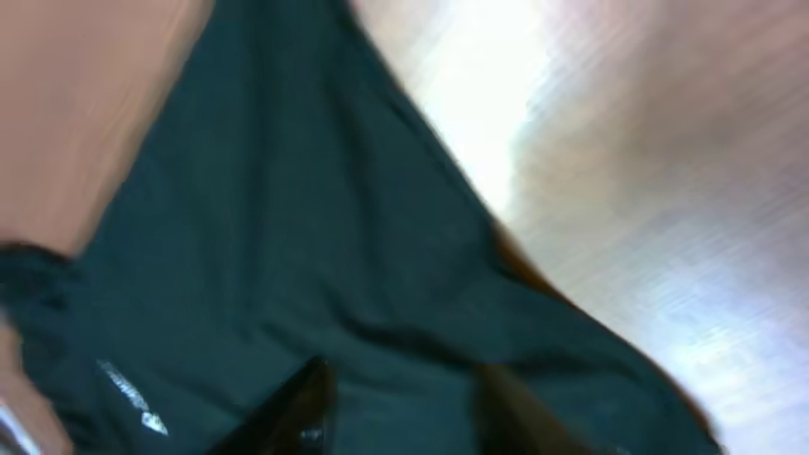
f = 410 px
Q: Could you tell me how far to the left or right the black fabric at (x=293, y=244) is from the fingers?
A: 76 millimetres left
Q: What's the along-axis gap between the gripper tips and the black fabric?
A: about 182 millimetres
